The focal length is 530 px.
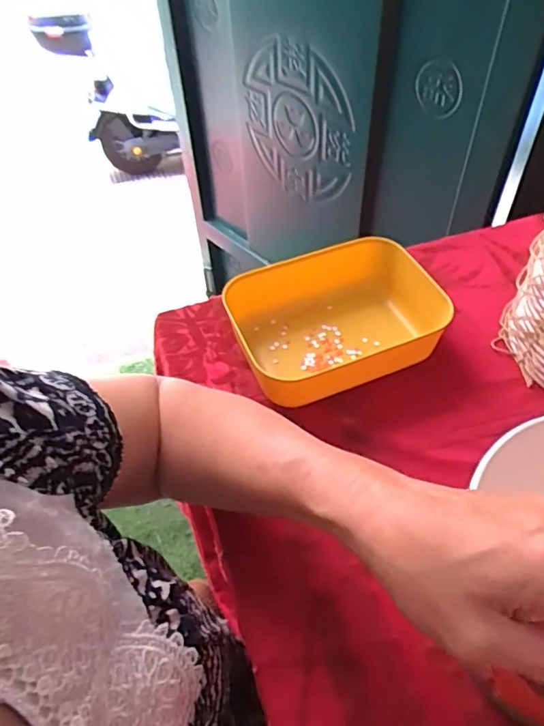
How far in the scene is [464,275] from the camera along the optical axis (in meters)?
0.592

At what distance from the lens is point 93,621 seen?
0.239 meters

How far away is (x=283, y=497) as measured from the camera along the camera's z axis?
0.917 ft

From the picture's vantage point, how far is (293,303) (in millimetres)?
552

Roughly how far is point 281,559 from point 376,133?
2.107 feet

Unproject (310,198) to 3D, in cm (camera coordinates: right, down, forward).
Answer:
(7.0, -29.9, 96.0)

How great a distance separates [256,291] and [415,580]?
0.364m

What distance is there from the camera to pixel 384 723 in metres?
0.326

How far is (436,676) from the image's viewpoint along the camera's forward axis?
339 mm

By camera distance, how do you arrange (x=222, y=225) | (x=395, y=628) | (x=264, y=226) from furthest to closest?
(x=222, y=225)
(x=264, y=226)
(x=395, y=628)

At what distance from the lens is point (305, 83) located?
866mm

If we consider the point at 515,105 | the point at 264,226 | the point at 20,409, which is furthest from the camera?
the point at 264,226

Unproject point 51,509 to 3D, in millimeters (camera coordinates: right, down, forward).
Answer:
(-106, 70, 252)

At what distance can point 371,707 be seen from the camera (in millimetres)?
332

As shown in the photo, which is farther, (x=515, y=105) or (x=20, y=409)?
(x=515, y=105)

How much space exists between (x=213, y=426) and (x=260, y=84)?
804mm

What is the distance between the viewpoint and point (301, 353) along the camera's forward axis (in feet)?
1.722

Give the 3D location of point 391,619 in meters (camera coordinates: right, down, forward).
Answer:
(0.083, 0.177, 0.363)

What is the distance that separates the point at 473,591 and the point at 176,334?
1.333 ft

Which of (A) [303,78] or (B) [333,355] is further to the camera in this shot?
(A) [303,78]

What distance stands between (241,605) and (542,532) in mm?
245

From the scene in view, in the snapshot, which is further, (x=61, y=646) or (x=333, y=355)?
(x=333, y=355)

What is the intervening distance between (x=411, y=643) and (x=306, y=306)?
327 millimetres
